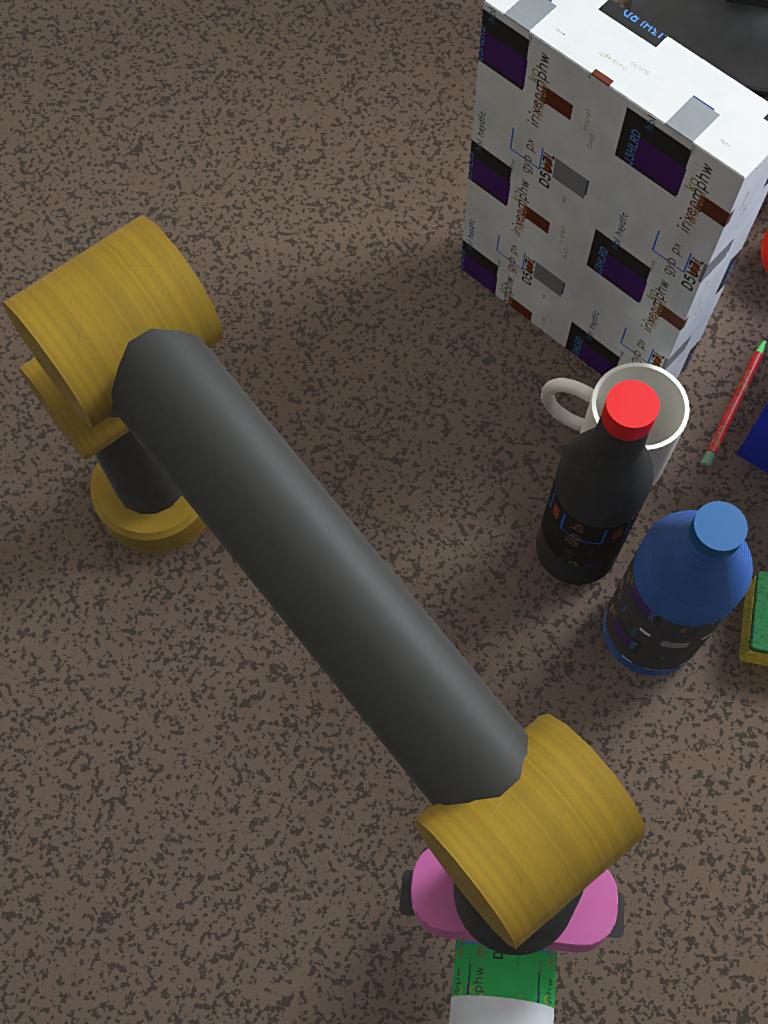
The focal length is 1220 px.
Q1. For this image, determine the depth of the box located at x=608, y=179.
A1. 76.6cm

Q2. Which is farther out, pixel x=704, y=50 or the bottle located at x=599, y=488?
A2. pixel x=704, y=50

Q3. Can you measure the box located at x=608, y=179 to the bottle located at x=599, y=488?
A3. 19.5cm

